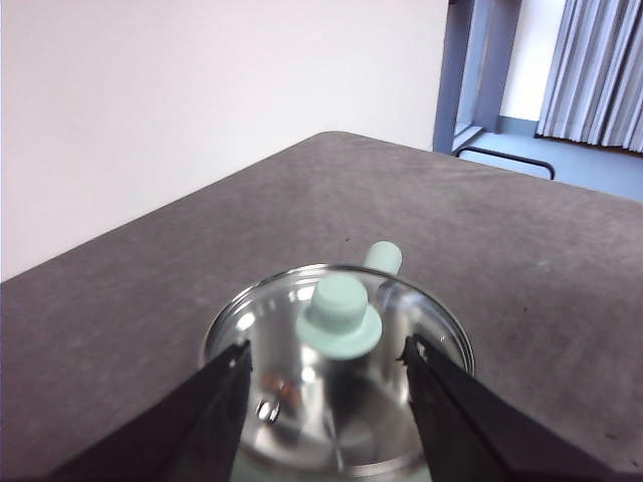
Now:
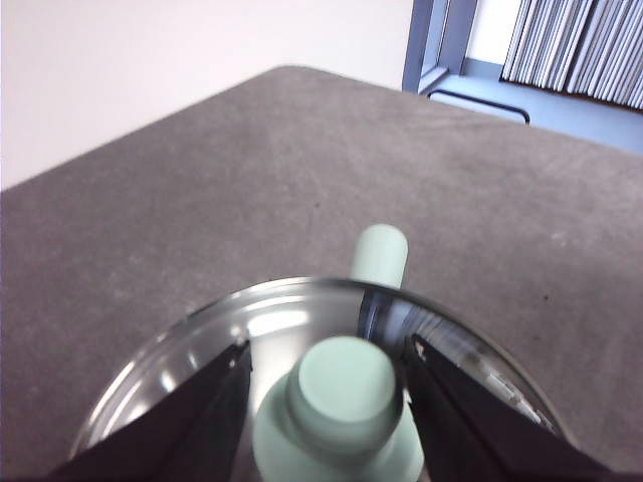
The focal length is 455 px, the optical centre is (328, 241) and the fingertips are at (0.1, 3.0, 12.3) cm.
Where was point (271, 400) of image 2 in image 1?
[305, 308]
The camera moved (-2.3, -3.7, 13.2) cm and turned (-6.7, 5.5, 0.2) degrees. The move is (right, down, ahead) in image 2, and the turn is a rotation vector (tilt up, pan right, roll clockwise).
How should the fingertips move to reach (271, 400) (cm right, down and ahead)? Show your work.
Match in image 1: (305, 308)
Lens distortion: small
With the camera's turn undone = (305, 308) rotated by (6.7, -5.5, -0.2) degrees = (261, 255)
Disparity in y = 255 − 400 = -145 px
Pixels from centre = 255 − 241 = 14 px
Depth = (focal length × move down − pixels from centre × move ahead) ÷ disparity = (455 × (-3.7) − 14 × 13.2) ÷ (-145) = (-1683.5 − 184.8) ÷ (-145) = -1868.3 ÷ (-145) = 12.9 cm
Right of the camera = (x − centre x) × depth ÷ focal length = (271 − 328) × 12.9 ÷ 455 = -1.6 cm
Down from the camera = (y − centre y) × depth ÷ focal length = (400 − 241) × 12.9 ÷ 455 = 4.5 cm
From the fingertips = (right, down, depth) − fingertips = (-1.6, 4.5, 12.9) − (0.1, 3.0, 12.3) = (-1.7, 1.5, 0.6) cm
Would the fingertips close on that exact spot? maybe
